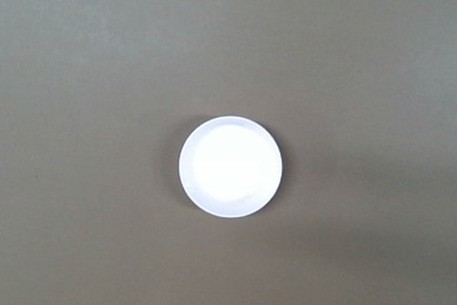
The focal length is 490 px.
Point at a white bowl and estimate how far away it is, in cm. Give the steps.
Position in the image: (229, 165)
Opposite edges: (195, 130), (266, 202)
Size in pixels = sqrt((266 - 195)**2 + (202 - 130)**2) = 101 px
Physical size ~ 12.3 cm
Depth = focal length * physical size / size in pixels = 490 * 12.3 / 101 = 59.7 cm
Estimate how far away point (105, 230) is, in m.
0.63
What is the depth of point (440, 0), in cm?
56.9
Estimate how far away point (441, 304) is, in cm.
63.6
